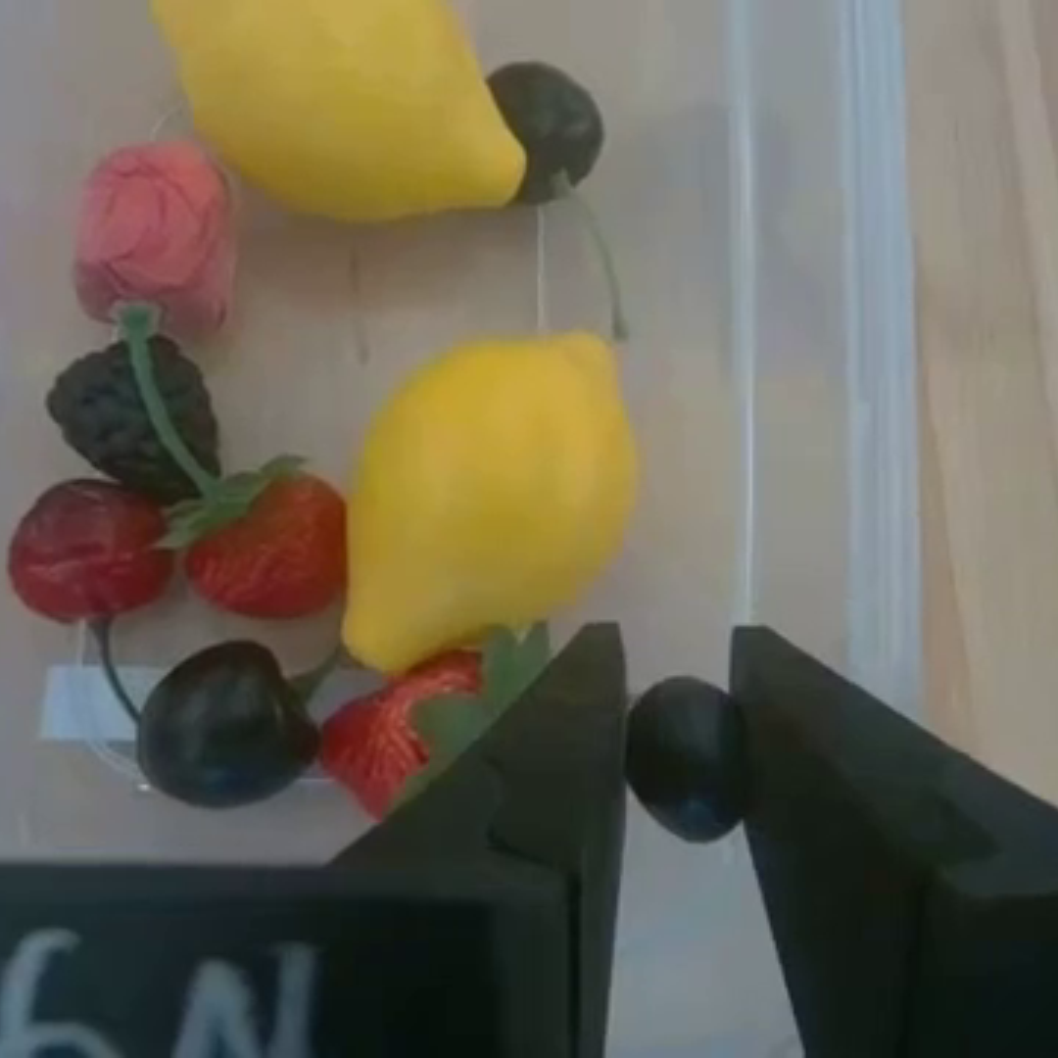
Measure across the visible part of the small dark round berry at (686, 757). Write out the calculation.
True size ≈ 1.7 cm
Edge pixels: (686, 677), (686, 839)
Size in the image = 839 − 677 = 162 px
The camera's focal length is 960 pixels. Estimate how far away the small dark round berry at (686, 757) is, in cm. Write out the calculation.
Depth = focal length × true size ÷ size in the image = 960 × 1.7 ÷ 162 = 10.1 cm
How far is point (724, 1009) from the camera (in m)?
0.174
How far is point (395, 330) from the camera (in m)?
0.187
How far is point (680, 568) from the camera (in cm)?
19.1
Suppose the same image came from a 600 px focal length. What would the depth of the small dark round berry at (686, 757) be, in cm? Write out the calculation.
Depth = focal length × true size ÷ size in the image = 600 × 1.7 ÷ 162 = 6.3 cm
